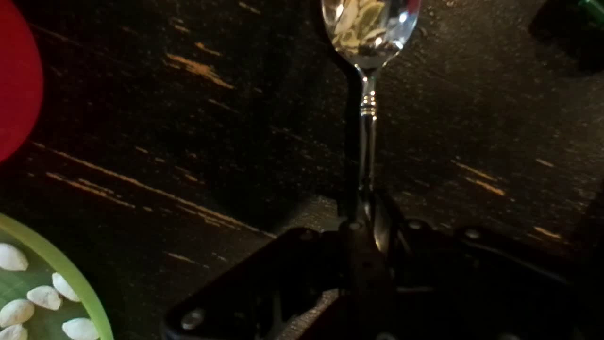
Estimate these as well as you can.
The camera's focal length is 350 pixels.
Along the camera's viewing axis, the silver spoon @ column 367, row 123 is 0.166 m out.
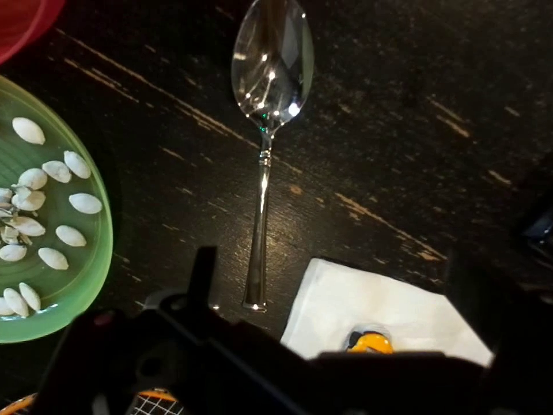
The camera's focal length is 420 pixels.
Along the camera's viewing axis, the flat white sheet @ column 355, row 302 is 0.287 m out.
